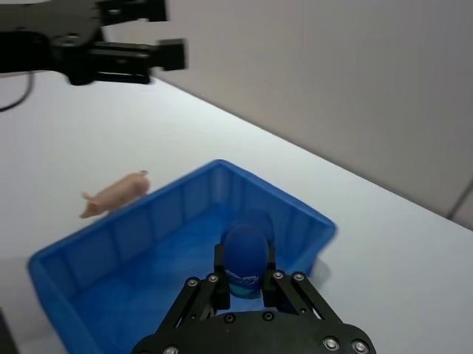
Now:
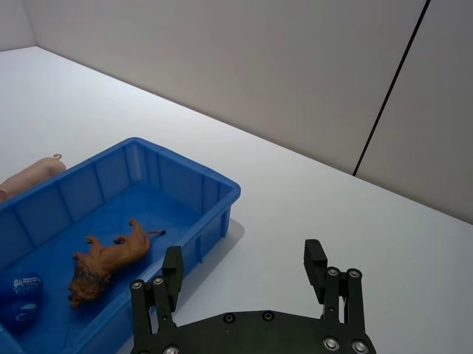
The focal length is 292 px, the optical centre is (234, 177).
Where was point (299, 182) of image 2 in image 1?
[387, 220]
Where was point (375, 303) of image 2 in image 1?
out of view
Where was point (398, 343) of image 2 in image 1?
out of view
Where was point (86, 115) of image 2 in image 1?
[165, 130]
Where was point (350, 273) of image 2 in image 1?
on the gripper
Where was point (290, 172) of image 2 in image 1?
[376, 207]
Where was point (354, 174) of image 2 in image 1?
[450, 218]
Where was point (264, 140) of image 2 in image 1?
[345, 169]
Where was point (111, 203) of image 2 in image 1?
[191, 225]
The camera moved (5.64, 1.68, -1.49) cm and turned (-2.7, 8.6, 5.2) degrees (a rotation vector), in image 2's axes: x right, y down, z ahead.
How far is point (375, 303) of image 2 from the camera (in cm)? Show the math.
Same point in image 1: out of view, so can't triangulate
Depth ≈ 31.2 cm
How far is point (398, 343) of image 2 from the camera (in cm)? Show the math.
Same point in image 1: out of view, so can't triangulate
Depth ≈ 28.0 cm
